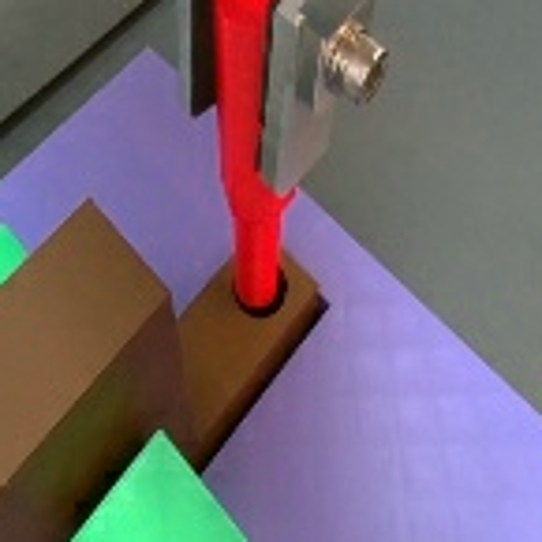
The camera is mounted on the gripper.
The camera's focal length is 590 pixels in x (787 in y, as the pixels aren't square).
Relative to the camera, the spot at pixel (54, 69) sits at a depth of 332 millimetres.
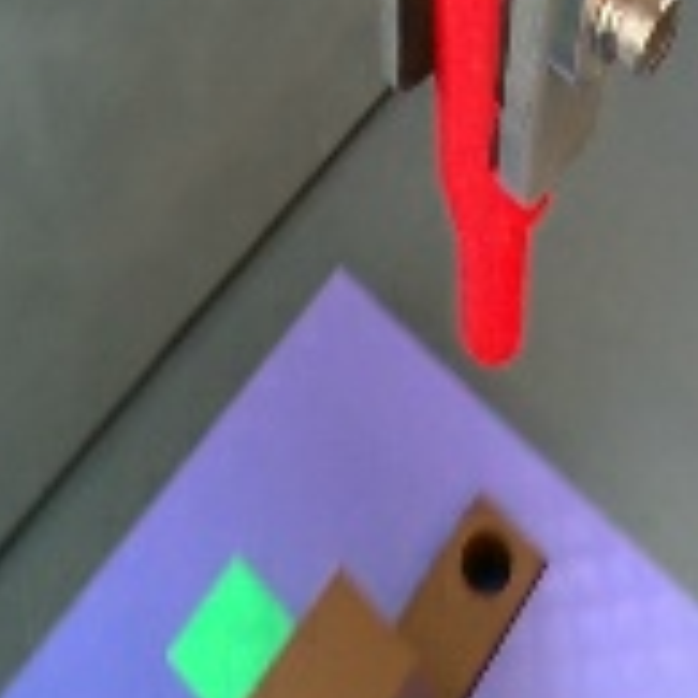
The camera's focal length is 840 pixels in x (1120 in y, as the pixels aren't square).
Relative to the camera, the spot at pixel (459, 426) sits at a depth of 336 millimetres.
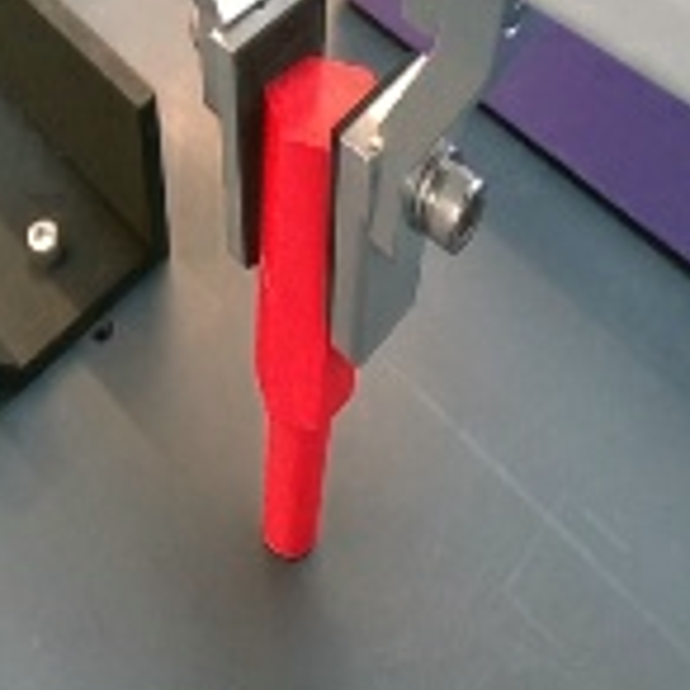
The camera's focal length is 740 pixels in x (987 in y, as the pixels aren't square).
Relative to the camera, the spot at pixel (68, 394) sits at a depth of 212 millimetres.
